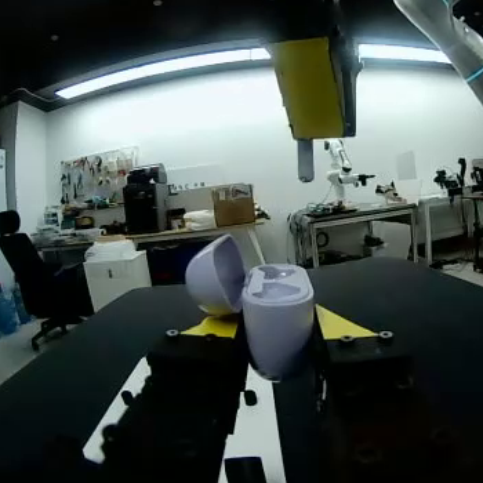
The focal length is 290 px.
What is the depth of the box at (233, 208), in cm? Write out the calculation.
Actual size ≈ 33.0 cm
Opposite edges: (231, 185), (235, 224)
Size in pixels = √((235 - 231)² + (224 - 185)²) = 39 px
Distance = focal length × actual size / size in pixels = 290 × 33.0 / 39 = 245.4 cm
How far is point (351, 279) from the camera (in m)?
0.566
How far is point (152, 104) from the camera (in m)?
3.046
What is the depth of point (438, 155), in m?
3.178
